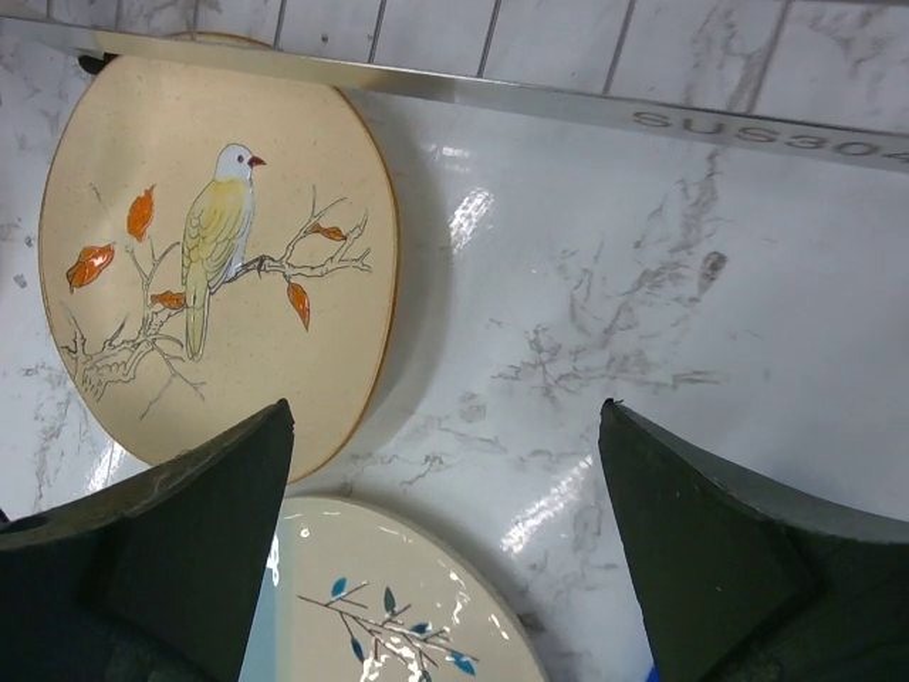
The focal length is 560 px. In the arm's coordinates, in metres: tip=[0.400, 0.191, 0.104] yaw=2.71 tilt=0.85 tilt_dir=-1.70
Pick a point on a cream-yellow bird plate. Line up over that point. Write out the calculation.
Cream-yellow bird plate: at (219, 233)
Going straight down, the gripper lands at: (510, 379)
Offset right in the image ≈ -0.138 m
Offset up in the image ≈ 0.064 m
Image right, in the arm's axes = (cos(yaw), sin(yaw)) = (cos(2.71), sin(2.71)) = (-0.908, 0.418)
Image up, in the arm's axes = (-sin(yaw), cos(yaw)) = (-0.418, -0.908)
Move = offset right × image right + offset up × image up = -0.138 × (-0.908, 0.418) + 0.064 × (-0.418, -0.908) = (0.099, -0.116) m
New position = tip + move = (0.400, 0.191) + (0.099, -0.116) = (0.499, 0.075) m
Length of the move = √(0.099² + (-0.116)²) = 0.153 m
Lined up before moving (within 0.02 m)? 0.153 ≥ 0.02, so no
